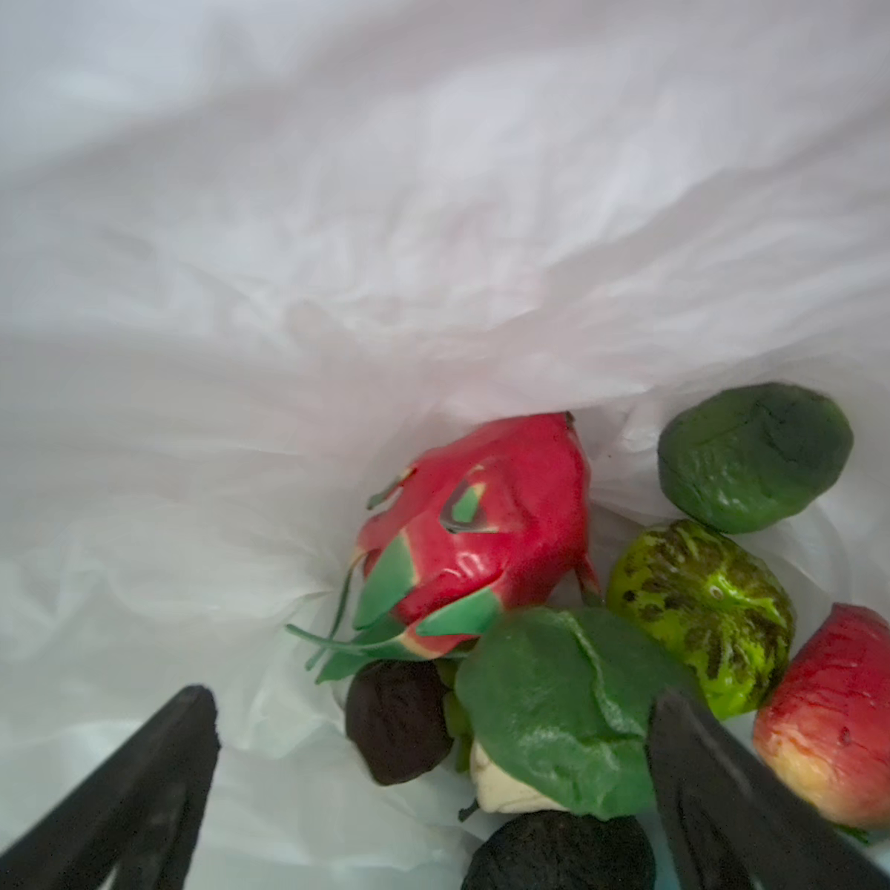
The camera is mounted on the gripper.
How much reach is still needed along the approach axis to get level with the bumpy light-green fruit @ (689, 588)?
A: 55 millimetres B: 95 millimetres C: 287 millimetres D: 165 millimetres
B: 95 millimetres
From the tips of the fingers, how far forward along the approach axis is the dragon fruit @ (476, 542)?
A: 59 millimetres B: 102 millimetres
B: 102 millimetres
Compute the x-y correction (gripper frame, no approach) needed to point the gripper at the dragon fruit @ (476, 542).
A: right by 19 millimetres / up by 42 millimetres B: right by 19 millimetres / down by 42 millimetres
B: right by 19 millimetres / down by 42 millimetres
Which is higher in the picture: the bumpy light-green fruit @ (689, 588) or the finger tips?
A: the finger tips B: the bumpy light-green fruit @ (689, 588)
B: the bumpy light-green fruit @ (689, 588)
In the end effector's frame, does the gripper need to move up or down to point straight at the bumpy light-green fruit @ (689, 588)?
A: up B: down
B: down
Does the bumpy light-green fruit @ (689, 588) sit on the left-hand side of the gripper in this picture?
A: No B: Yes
A: No
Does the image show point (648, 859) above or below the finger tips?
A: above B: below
B: below
